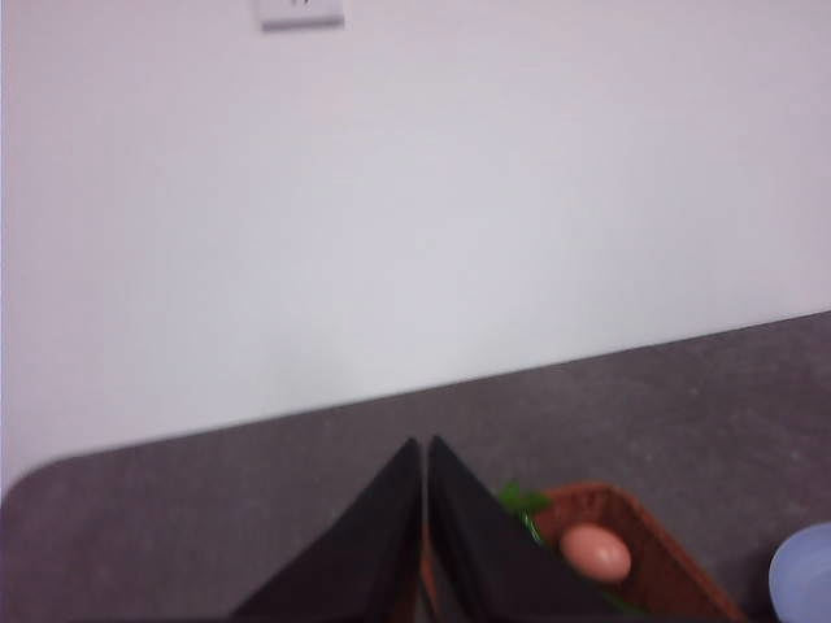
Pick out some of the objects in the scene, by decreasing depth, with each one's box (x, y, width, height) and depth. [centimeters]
1. pink egg: [560, 523, 71, 60]; 48.5 cm
2. brown tray: [421, 483, 326, 139]; 46.4 cm

